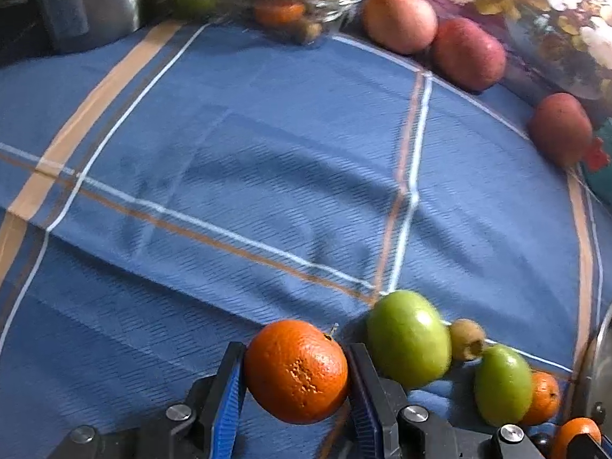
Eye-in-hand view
**Question:** If a tracker's offset is estimated x minus true x (rightward positive), and it put the estimate on the tangerine near (294, 367) when the truth was the small brown fruit near (466, 335), is the offset positive or negative?
**Answer:** negative

**Question:** Which direction should the small brown fruit near (466, 335) be pushed, toward the camera or away from the camera, so it ends up the same distance from the lens as the tangerine near (294, 367)?
**Answer:** toward the camera

**Question:** If this camera image were flipped horizontally twice, which side of the small brown fruit near (466, 335) would the tangerine near (294, 367) be on: left or right?
**Answer:** left

**Question:** Which fits the blank to make this false, farther from or closer to: 'the small brown fruit near (466, 335) is ___ the camera than the tangerine near (294, 367)'?
**Answer:** closer to

